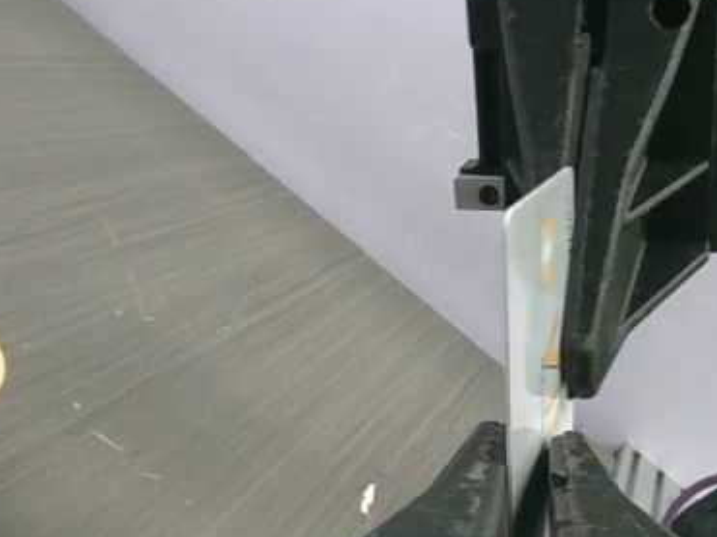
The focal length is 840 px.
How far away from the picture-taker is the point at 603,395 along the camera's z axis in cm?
74.8

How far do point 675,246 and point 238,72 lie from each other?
652 millimetres

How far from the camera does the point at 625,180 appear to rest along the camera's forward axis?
0.513 feet

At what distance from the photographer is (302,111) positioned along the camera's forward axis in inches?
30.97

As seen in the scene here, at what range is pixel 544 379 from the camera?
0.136 metres

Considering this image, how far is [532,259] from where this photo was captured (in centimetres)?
12.6

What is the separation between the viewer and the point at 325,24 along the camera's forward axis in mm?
763

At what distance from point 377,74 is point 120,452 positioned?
1.423ft

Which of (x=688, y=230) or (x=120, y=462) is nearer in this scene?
(x=688, y=230)

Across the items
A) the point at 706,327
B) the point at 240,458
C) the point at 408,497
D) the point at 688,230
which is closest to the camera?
the point at 688,230

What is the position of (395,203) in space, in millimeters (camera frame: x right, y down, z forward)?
(36, -57, 769)

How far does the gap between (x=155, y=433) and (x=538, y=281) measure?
1.174ft

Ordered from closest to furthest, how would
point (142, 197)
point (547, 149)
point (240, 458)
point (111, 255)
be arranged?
1. point (547, 149)
2. point (240, 458)
3. point (111, 255)
4. point (142, 197)

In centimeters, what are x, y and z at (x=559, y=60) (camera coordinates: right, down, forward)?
(4.1, -4.2, 17.0)

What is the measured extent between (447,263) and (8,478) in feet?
1.468

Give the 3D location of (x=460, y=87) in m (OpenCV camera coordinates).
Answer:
(0.090, -0.153, 0.726)

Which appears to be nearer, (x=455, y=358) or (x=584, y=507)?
(x=584, y=507)

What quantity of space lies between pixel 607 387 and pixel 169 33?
51.1cm

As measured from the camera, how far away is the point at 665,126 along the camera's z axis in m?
0.195

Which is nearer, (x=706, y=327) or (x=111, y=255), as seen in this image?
(x=111, y=255)

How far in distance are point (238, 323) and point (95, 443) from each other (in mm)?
163

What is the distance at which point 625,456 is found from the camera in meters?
0.733

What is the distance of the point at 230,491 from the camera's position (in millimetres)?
447
